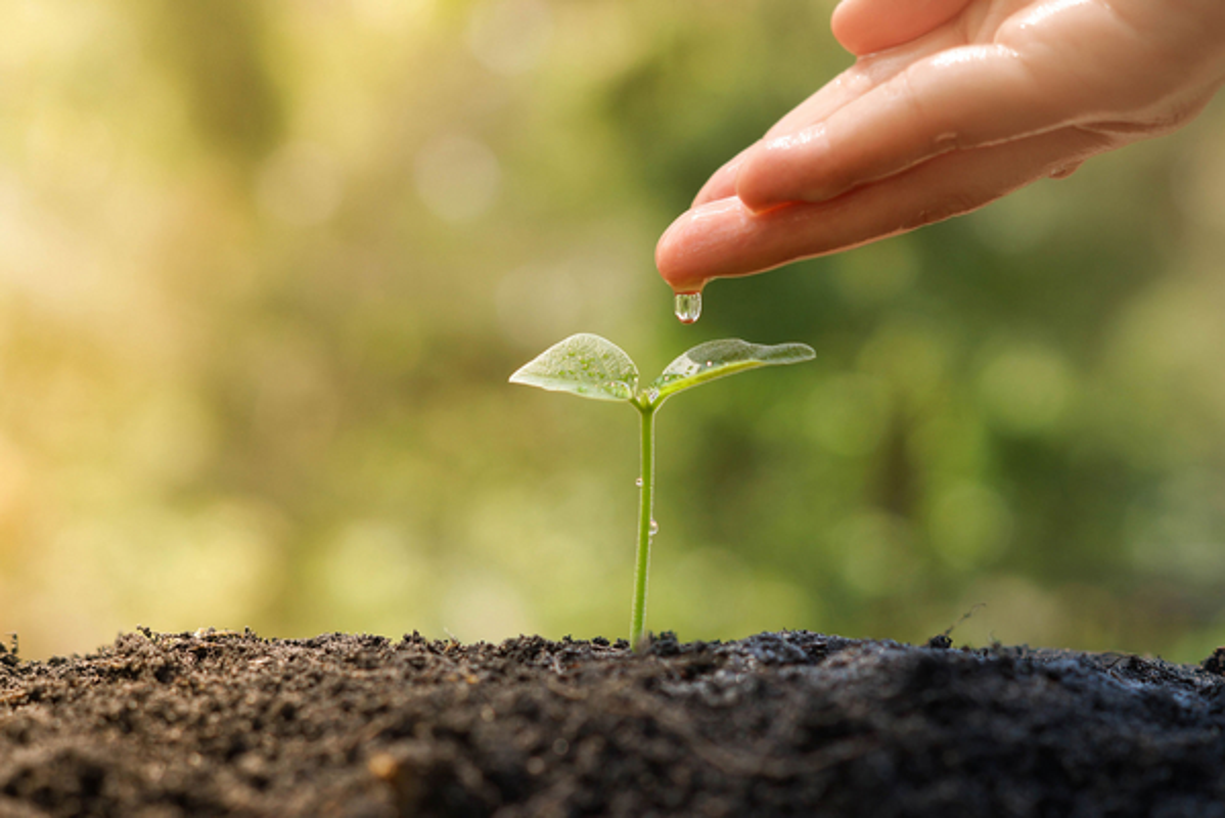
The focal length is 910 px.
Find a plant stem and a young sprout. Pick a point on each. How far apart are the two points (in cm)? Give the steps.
Plant stem: at (643, 524), depth: about 15.0 cm
Young sprout: at (622, 383), depth: about 15.1 cm
Difference in the image plane: about 2.4 cm
Depth difference = 15.1 - 15.0 = 0.1 cm
Distance = sqrt(difference in the image plane^2 + depth difference^2) = sqrt(2.4^2 + 0.1^2) = 2.4 cm
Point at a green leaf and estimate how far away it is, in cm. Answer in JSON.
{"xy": [722, 365], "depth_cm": 14.4}
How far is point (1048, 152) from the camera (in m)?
0.178
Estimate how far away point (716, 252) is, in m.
0.172
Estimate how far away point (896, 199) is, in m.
0.172
